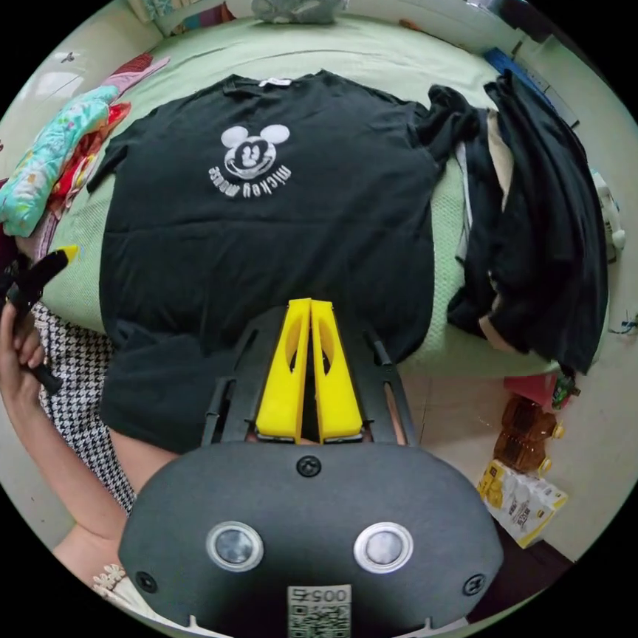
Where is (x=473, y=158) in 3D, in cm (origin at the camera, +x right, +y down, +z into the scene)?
(27.2, -27.4, 22.8)

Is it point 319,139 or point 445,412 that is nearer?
point 319,139

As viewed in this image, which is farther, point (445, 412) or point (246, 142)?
point (445, 412)

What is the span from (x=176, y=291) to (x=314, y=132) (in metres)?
0.363

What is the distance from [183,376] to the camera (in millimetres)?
262

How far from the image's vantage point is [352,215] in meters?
0.271

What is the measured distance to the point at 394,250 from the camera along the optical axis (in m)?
0.268

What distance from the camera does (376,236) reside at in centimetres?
26.9

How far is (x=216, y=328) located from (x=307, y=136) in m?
0.359

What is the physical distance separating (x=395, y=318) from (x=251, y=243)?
230 millimetres

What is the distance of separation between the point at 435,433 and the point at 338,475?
109.4 cm

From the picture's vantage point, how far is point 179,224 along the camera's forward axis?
27.7 cm

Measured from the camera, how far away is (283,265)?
27.4 centimetres

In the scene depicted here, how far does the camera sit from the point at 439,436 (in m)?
0.826

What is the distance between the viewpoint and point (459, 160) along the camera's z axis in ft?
0.853

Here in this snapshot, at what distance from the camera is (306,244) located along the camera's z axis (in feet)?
0.893

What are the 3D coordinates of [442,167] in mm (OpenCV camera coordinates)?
(213, -253, 256)

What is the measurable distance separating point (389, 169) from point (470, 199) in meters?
0.144

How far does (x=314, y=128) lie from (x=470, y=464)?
1.573m

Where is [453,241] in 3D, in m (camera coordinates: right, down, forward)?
(0.213, -0.119, 0.271)
